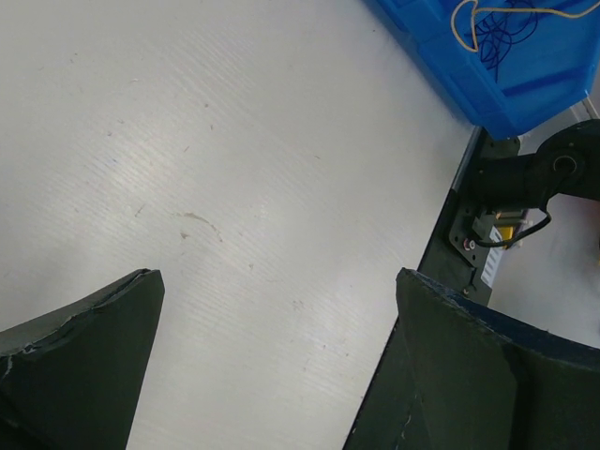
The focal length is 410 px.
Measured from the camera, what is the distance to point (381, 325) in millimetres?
406

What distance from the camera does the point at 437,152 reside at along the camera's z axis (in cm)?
46.3

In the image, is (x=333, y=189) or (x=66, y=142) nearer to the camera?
(x=66, y=142)

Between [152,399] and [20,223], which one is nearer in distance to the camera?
[20,223]

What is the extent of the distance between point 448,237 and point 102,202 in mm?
357

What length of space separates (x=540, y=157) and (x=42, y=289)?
461 millimetres

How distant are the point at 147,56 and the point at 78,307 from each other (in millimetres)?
239

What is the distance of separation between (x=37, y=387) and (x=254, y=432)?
0.287m

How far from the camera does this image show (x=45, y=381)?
0.074 m

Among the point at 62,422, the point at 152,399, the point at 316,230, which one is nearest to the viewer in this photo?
the point at 62,422

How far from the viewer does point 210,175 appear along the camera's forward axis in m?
0.310

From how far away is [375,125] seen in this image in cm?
40.9

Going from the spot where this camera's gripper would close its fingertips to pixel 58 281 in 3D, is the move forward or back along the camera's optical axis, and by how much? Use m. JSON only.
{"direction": "forward", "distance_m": 0.101}

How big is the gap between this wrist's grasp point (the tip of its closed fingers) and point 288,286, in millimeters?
199

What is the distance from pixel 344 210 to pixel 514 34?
1.203ft

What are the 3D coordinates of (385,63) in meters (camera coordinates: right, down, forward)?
(0.087, -0.166, 0.421)

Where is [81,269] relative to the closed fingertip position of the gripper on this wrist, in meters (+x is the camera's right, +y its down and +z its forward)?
(-0.134, 0.009, 0.108)

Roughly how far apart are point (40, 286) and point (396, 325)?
1.047 ft

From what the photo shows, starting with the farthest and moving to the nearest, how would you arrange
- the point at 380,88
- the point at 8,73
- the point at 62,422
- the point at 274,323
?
the point at 380,88 → the point at 274,323 → the point at 8,73 → the point at 62,422

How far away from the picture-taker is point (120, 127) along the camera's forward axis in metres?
0.274

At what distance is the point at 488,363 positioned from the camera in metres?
0.085

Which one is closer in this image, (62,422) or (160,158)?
(62,422)

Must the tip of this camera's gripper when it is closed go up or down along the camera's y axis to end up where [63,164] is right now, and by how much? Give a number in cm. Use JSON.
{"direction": "up", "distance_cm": 5.9}

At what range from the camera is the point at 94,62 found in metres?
0.265

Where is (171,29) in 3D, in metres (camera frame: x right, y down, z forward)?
(-0.095, -0.144, 0.296)

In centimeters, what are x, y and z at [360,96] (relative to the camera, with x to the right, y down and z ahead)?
(5.8, -12.5, 40.0)

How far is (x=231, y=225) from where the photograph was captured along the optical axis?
1.043 ft
